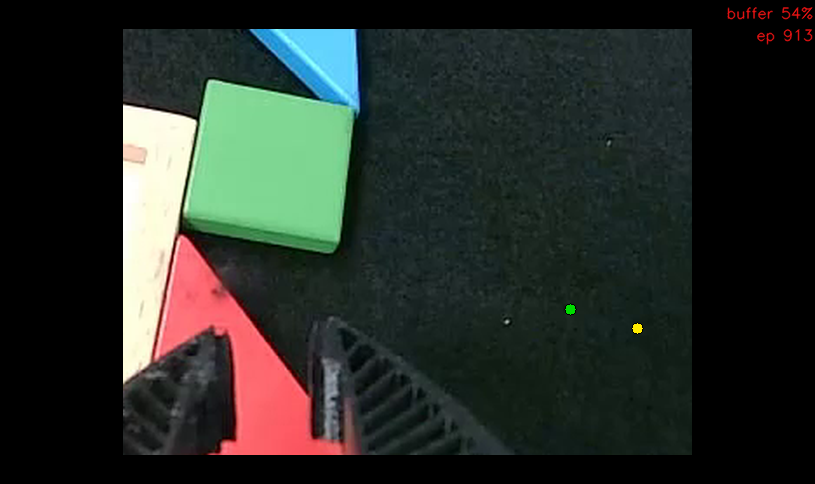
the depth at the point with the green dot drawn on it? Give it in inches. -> About 7.6 inches.
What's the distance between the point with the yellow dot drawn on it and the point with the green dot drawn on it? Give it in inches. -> About 0.6 inches.
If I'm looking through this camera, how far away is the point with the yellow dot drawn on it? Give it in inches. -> About 7.7 inches.
